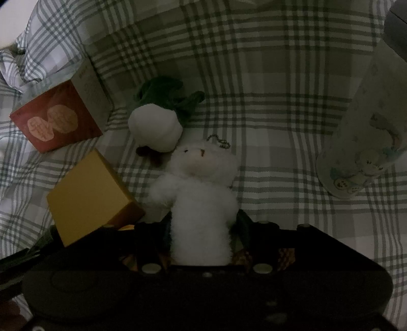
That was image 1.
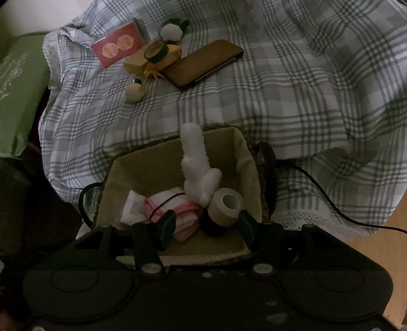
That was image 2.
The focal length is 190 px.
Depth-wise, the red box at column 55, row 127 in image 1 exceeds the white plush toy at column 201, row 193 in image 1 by 7.3 centimetres.
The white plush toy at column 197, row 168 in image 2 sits 25.0 centimetres from the camera.
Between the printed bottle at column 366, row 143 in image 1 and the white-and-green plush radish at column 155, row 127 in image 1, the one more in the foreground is the printed bottle.
